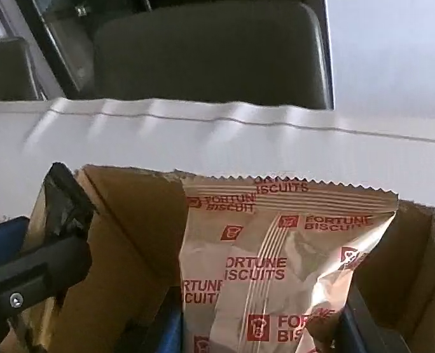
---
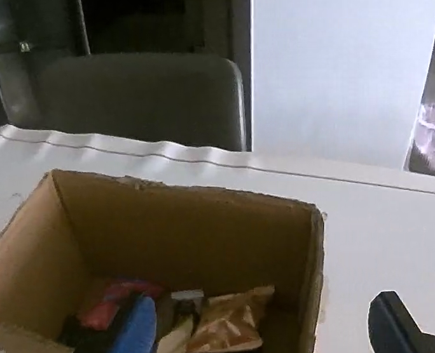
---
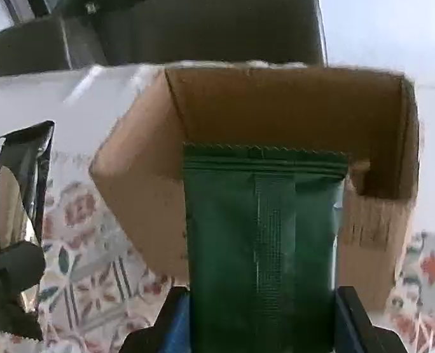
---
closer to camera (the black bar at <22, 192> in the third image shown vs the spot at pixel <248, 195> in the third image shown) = the spot at pixel <248, 195> in the third image shown
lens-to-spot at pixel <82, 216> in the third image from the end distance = 146 millimetres
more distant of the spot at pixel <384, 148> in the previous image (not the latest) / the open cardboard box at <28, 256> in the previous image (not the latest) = the spot at pixel <384, 148> in the previous image (not the latest)
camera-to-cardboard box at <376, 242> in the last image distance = 225 millimetres
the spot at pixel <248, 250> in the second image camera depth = 314 millimetres
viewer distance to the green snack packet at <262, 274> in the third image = 110 millimetres
